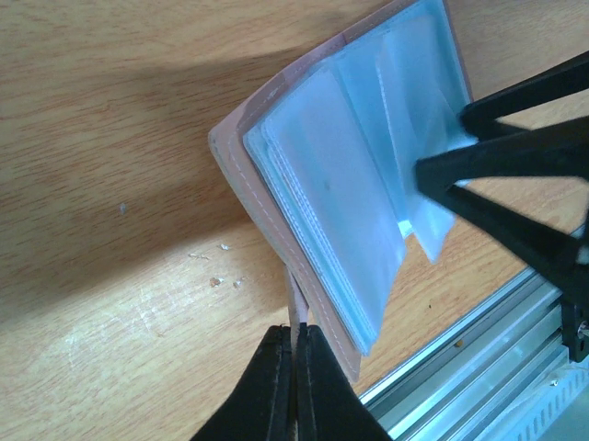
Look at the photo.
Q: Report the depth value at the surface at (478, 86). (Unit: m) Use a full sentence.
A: The depth of the surface at (478, 86) is 0.199 m.
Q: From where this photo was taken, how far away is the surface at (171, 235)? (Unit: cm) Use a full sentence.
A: From the viewpoint of this photo, the surface at (171, 235) is 13.2 cm away.
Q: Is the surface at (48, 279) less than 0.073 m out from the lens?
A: No
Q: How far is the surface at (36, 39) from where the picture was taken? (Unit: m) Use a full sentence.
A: The surface at (36, 39) is at a depth of 0.104 m.
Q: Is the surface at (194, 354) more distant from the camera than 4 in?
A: Yes
